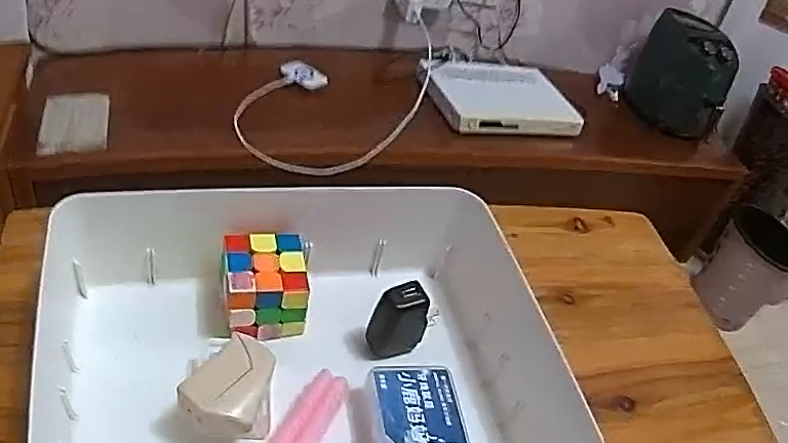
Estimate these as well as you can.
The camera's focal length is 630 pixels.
Operator: If the photo is trimmed a little at a time from the top, which of the router or the black charger gets cut off first?
Robot: the router
Operator: If you edit the photo so the pink roller and the router trade places, would the pink roller then be on the left or right of the router?
Robot: right
Operator: If this photo were flipped upside down, would the router appear below the pink roller?
Robot: yes
Operator: Is the claim 'the beige box located at [226, 389] is not on the left side of the photo' correct?
Robot: no
Operator: On a slide of this picture viewed from its reverse side, which way from the router is the pink roller, left or right?
Robot: right
